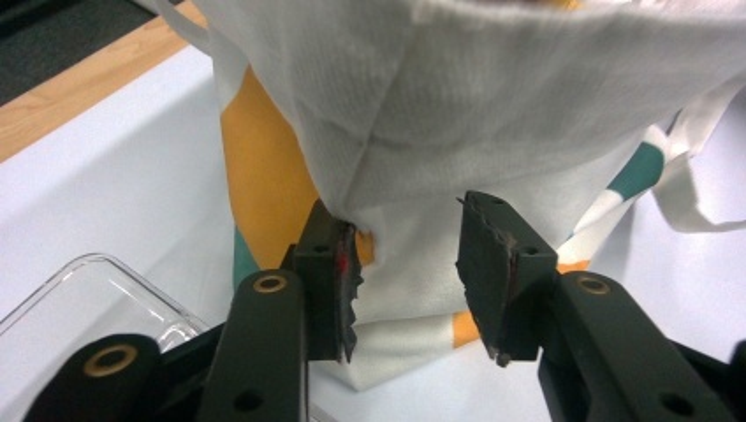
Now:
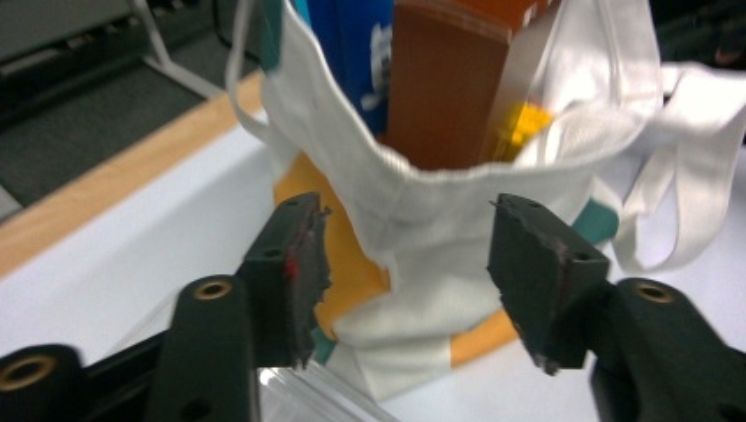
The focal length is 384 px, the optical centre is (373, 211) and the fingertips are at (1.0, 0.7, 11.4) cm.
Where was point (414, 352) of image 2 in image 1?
[408, 332]
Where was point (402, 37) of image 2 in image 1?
out of view
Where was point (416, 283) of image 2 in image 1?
[411, 250]
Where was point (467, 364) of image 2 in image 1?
[472, 344]
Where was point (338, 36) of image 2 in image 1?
out of view
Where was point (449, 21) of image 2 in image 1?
out of view
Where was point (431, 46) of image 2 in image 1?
out of view
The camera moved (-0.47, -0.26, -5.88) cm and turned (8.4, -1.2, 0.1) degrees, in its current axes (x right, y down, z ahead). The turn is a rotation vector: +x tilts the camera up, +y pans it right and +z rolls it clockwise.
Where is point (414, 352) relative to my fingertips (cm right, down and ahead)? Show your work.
Same point in image 1: (408, 332)
Lens distortion: small
Corrected for the turn = (408, 332) rotated by (-8.4, 1.2, -0.1) degrees = (419, 398)
Disparity in y = 398 - 352 = 46 px
Pixels from centre = 398 - 211 = 187 px
Depth = (focal length * move down - pixels from centre * move ahead) / disparity = (384 * (-0.26) - 187 * (-5.88)) / 46 = (-99.84 - (-1099.56)) / 46 = 999.72 / 46 = 21.7 cm
Right of the camera = (x - centre x) * depth / focal length = (414 - 373) * 21.7 / 384 = 2.3 cm
Down from the camera = (y - centre y) * depth / focal length = (352 - 211) * 21.7 / 384 = 8.0 cm
From the fingertips = (right, down, depth) - fingertips = (2.3, 8.0, 21.7) - (1.0, 0.7, 11.4) = (1.3, 7.3, 10.3) cm
Would closing now pinch that exact spot? no
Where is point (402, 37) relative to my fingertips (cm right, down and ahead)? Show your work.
Same point in image 1: out of view, so can't triangulate
Estimated depth ~ 15.4 cm
Right of the camera = (x - centre x) * depth / focal length = (402 - 373) * 15.4 / 384 = 1.2 cm
Down from the camera = (y - centre y) * depth / focal length = (37 - 211) * 15.4 / 384 = -7.0 cm
From the fingertips = (right, down, depth) - fingertips = (1.2, -7.0, 15.4) - (1.0, 0.7, 11.4) = (0.2, -7.7, 4.0) cm
Would closing now pinch that exact spot? no
